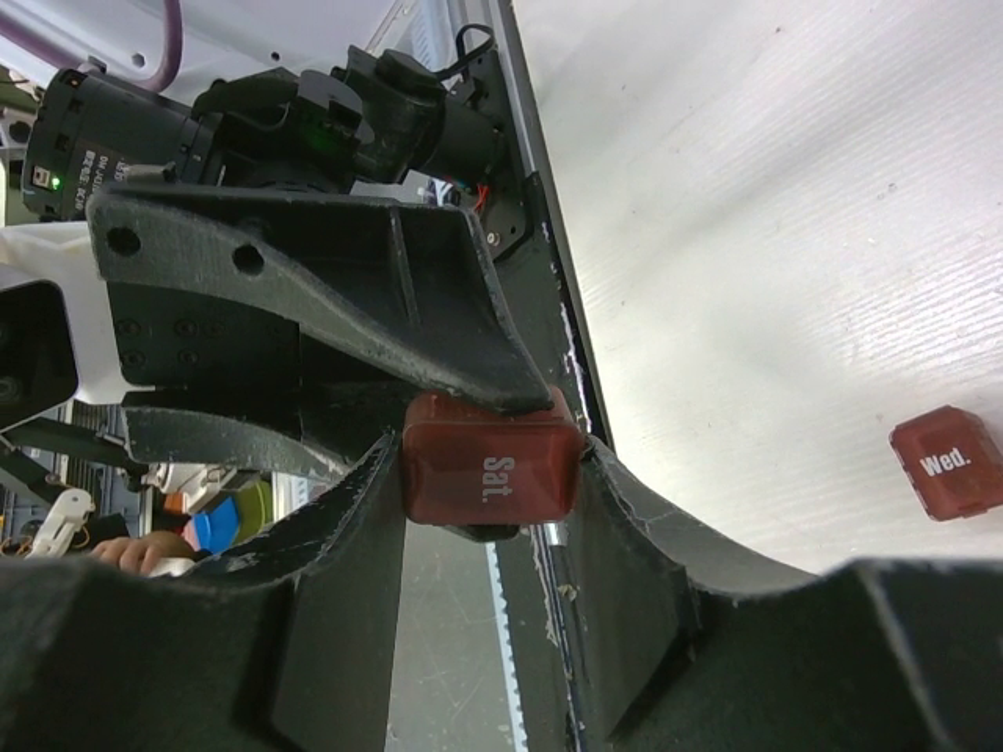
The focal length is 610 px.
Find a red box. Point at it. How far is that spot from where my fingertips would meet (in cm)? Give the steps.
Where the fingertips would meet: at (493, 447), depth ≈ 14.9 cm
Red box: at (478, 466), depth ≈ 12.9 cm
Forward = object depth - fingertip depth = 12.9 - 14.9 = -2.0 cm
Right of the fingertips ≈ -0.3 cm
Down from the fingertips ≈ 0.2 cm
Total distance = sqrt(forward^2 + right^2 + down^2) = sqrt((-2.0)^2 + (-0.3)^2 + 0.2^2) = 2.0 cm
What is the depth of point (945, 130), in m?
0.26
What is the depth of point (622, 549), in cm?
9.3
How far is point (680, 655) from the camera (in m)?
0.07
